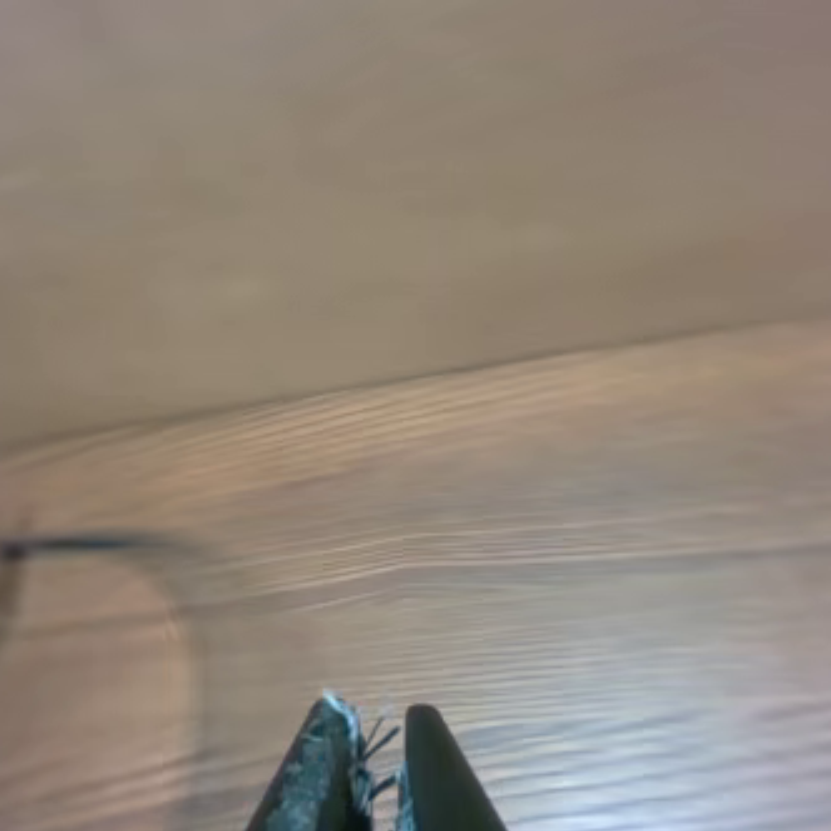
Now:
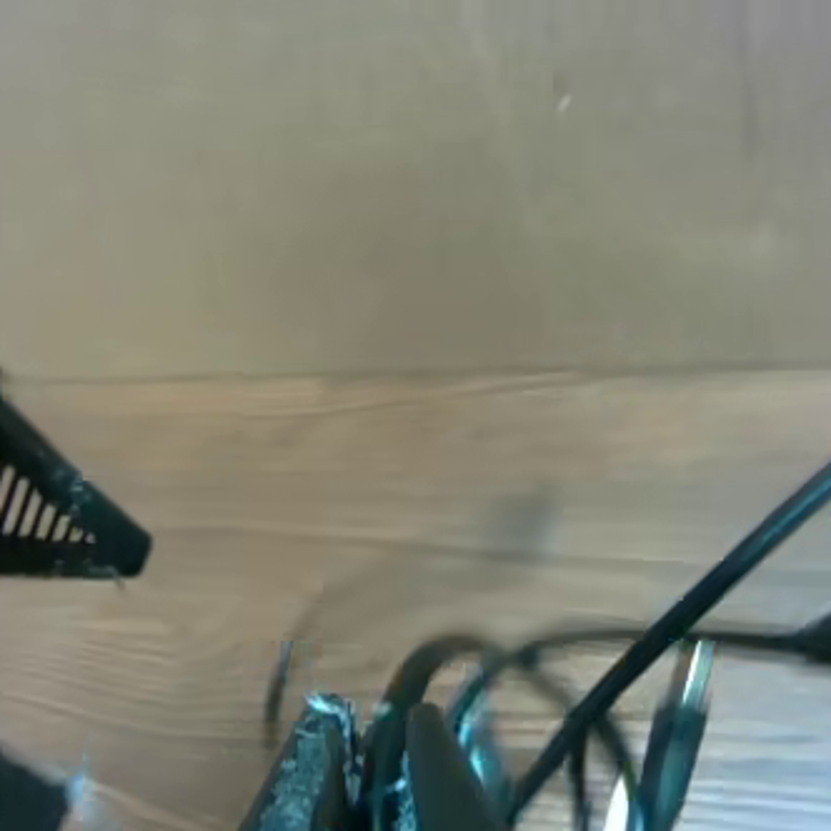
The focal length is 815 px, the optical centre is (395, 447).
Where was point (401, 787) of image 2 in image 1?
on the gripper
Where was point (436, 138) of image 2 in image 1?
out of view
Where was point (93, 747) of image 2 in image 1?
out of view
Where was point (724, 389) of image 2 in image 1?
[258, 423]
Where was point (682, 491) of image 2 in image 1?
[222, 530]
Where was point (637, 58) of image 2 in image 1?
[56, 135]
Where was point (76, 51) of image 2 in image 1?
out of view
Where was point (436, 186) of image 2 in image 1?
out of view
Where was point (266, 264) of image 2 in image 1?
out of view
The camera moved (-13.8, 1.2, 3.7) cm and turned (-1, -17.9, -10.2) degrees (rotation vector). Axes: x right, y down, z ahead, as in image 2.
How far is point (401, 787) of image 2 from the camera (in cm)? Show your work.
Same point in image 1: it moves with the camera, so can't triangulate
Depth by eye ≈ 7.4 cm
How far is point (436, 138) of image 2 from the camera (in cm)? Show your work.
Same point in image 1: out of view, so can't triangulate
Depth by eye ≈ 51.2 cm
